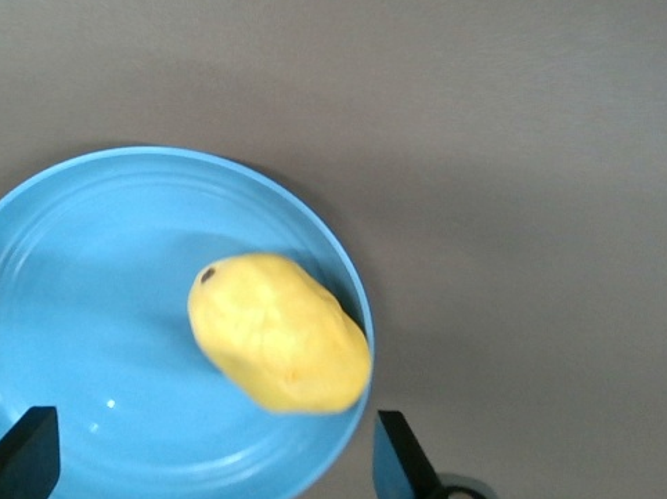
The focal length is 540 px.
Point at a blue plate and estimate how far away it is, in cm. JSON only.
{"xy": [47, 307], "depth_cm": 25.7}
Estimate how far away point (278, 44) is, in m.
0.234
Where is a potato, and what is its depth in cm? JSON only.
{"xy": [280, 332], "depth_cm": 21.1}
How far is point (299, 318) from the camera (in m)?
0.214
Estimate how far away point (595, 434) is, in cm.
29.1
